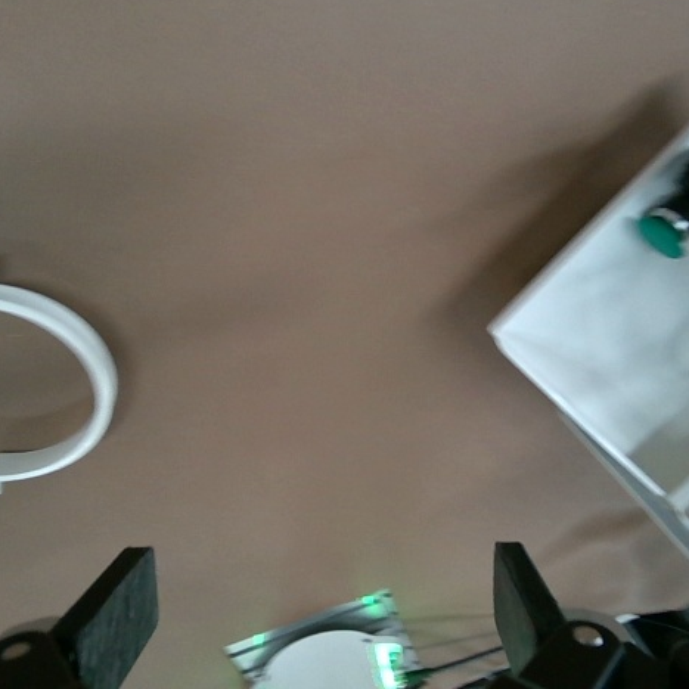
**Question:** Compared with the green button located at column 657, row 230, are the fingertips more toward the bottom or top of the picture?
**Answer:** bottom

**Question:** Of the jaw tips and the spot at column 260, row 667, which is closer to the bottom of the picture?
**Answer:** the spot at column 260, row 667

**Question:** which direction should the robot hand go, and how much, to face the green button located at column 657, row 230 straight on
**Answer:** right 8.5 in and up 4.7 in

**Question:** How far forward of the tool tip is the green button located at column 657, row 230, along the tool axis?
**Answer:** 9.8 in

